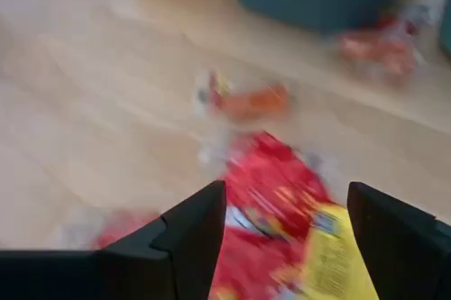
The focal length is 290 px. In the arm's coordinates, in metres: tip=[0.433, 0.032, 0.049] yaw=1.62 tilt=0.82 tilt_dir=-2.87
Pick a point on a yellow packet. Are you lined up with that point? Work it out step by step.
Yellow packet: pixel (331, 259)
Going straight down, the gripper lands at: (299, 209)
Error right in the picture ~ 0.013 m
Error up in the picture ~ -0.024 m
Picture right, in the arm's axes = (cos(yaw), sin(yaw)) = (cos(1.62), sin(1.62)) = (-0.049, 0.999)
Picture up, in the arm's axes = (-sin(yaw), cos(yaw)) = (-0.999, -0.049)
Move = error right * picture right + error up * picture up = 0.013 * (-0.049, 0.999) + (-0.024) * (-0.999, -0.049) = (0.023, 0.014) m
Goal = tip + move = (0.433, 0.032) + (0.023, 0.014) = (0.456, 0.046) m
Distance to move = sqrt(0.023**2 + 0.014**2) = 0.027 m
Lined up (within 0.02 m)? 0.027 >= 0.02, so no
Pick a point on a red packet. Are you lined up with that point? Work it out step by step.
Red packet: pixel (269, 200)
Going straight down, the gripper lands at: (299, 209)
Error right in the picture ~ -0.015 m
Error up in the picture ~ 0.005 m
Picture right, in the arm's axes = (cos(yaw), sin(yaw)) = (cos(1.62), sin(1.62)) = (-0.049, 0.999)
Picture up, in the arm's axes = (-sin(yaw), cos(yaw)) = (-0.999, -0.049)
Move = error right * picture right + error up * picture up = -0.015 * (-0.049, 0.999) + 0.005 * (-0.999, -0.049) = (-0.004, -0.015) m
Goal = tip + move = (0.433, 0.032) + (-0.004, -0.015) = (0.429, 0.017) m
Distance to move = sqrt((-0.004)**2 + (-0.015)**2) = 0.016 m
Lined up (within 0.02 m)? 0.016 < 0.02, so yes
